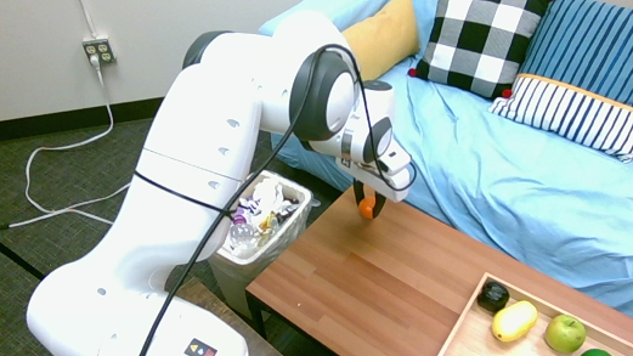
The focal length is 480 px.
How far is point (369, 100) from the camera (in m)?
0.954
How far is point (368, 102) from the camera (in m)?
0.952
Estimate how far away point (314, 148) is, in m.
0.983
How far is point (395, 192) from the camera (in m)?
1.064
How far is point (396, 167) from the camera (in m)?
1.031
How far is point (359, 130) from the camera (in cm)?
92.7
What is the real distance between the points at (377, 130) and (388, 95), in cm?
8.9
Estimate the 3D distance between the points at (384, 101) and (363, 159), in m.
0.125
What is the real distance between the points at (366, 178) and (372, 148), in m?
0.202
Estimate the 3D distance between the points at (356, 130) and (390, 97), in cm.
11.1
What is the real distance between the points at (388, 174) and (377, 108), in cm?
15.6
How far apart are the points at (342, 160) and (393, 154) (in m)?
0.162
